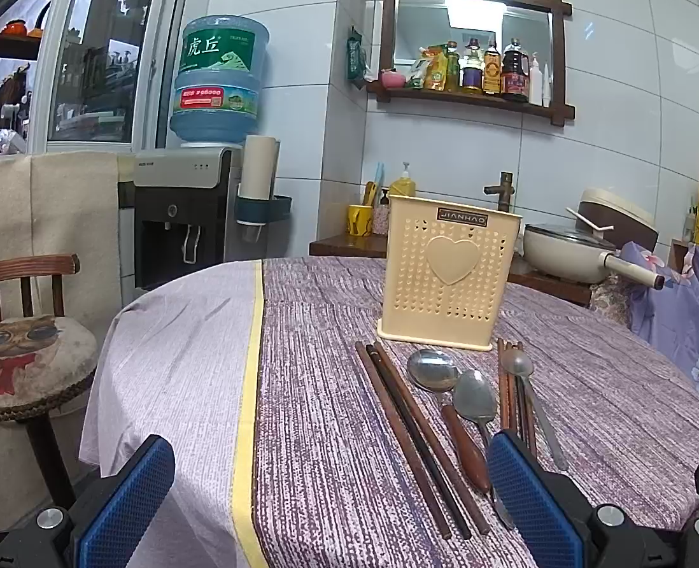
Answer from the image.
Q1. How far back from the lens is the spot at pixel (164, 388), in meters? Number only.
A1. 0.266

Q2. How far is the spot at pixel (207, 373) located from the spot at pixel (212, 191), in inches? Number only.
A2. 28.0

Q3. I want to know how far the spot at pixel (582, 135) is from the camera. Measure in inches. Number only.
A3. 46.5

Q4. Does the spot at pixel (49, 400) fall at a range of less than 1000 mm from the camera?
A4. Yes

